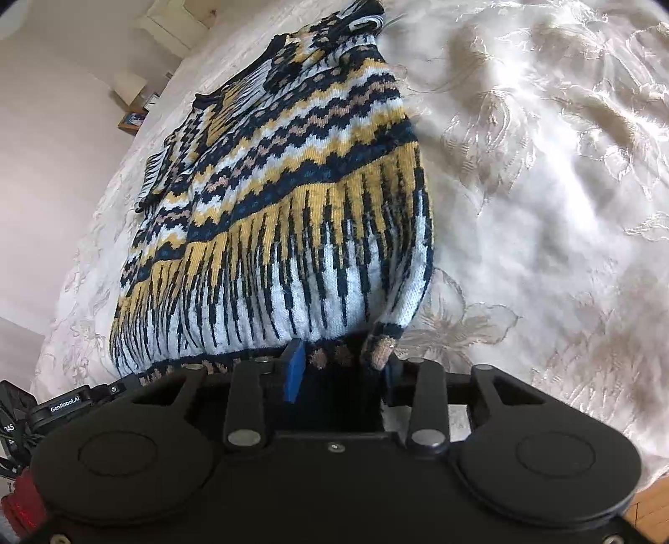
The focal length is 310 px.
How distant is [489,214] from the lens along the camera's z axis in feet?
0.387

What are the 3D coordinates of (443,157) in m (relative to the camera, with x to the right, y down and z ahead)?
(0.049, -0.057, 0.135)

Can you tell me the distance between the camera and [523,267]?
10.8cm

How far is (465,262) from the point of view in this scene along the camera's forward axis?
0.402 ft

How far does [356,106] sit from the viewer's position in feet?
0.587

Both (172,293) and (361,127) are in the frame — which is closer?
(361,127)

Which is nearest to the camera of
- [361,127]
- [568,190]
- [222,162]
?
[568,190]

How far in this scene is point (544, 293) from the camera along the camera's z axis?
10.3 centimetres

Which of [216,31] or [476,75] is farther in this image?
[216,31]

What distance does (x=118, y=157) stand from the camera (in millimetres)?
1395

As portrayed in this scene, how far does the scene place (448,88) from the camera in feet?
0.481

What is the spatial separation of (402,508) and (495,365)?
8.9 cm

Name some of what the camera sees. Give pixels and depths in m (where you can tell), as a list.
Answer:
- dark navy hem band (334, 359)
- cream embroidered bedspread (543, 188): 0.104 m

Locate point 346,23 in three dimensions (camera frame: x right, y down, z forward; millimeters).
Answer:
(6, -244, 226)

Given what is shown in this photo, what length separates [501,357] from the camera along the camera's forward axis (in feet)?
0.361

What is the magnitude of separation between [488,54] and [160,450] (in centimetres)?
22.0

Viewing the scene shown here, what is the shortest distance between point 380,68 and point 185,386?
21.7 cm

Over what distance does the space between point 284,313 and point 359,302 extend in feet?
0.133
